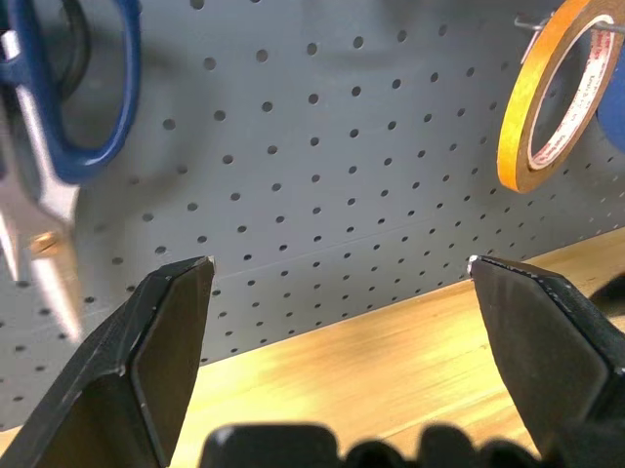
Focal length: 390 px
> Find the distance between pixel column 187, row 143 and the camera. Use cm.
18.4
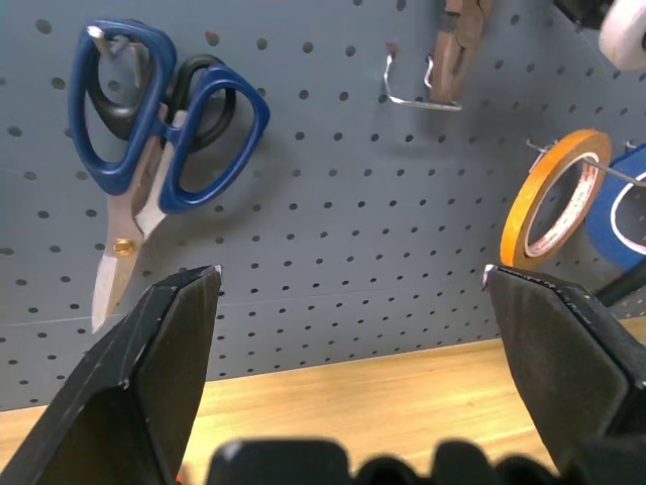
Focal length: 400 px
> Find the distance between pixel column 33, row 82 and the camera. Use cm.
18.1
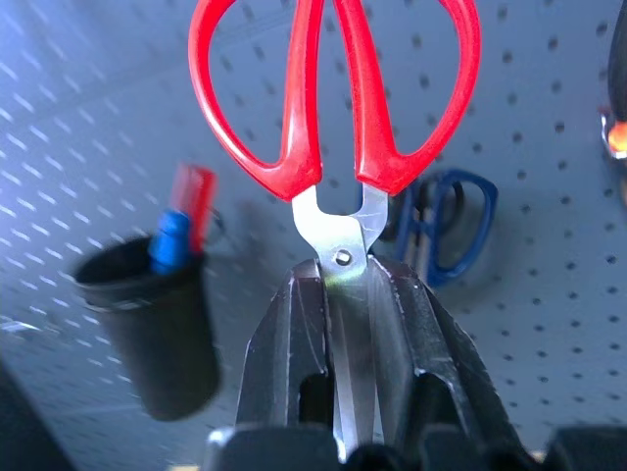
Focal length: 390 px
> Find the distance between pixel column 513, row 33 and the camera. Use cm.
20.8
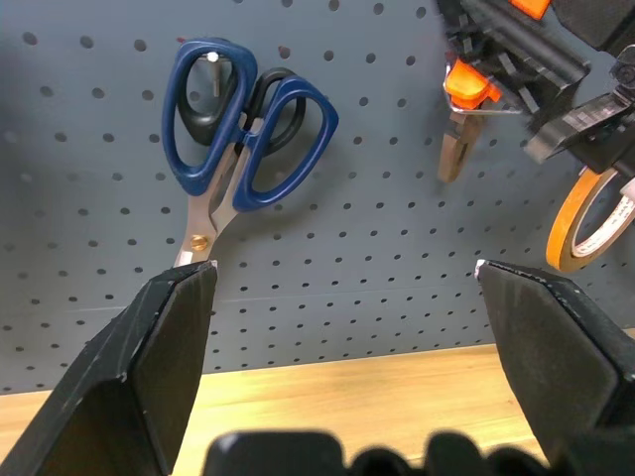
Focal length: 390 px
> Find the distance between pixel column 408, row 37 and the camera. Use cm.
20.4
